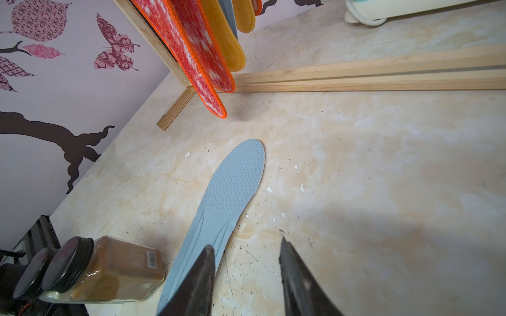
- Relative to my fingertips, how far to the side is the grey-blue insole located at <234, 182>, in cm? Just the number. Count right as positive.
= -2
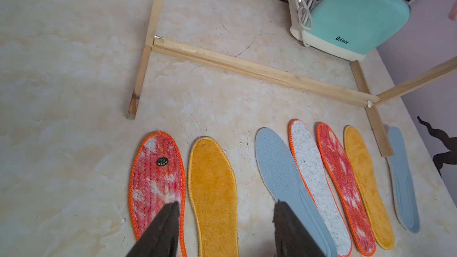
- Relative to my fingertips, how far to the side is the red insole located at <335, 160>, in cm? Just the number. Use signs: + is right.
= 25
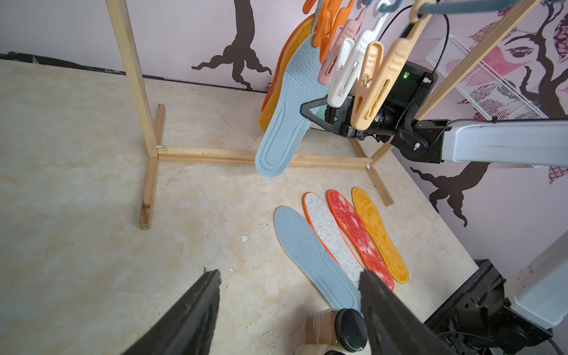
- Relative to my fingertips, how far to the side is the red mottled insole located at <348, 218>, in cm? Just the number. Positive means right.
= 15
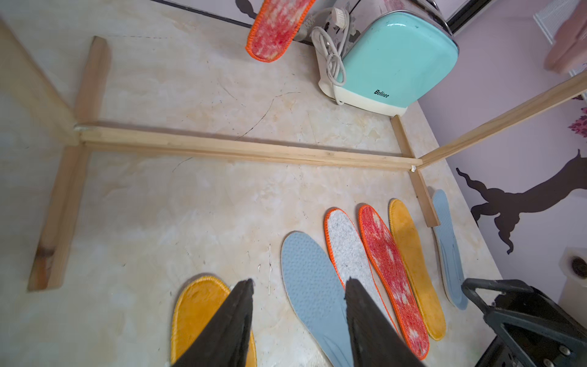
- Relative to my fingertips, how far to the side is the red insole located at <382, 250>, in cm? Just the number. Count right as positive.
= 16
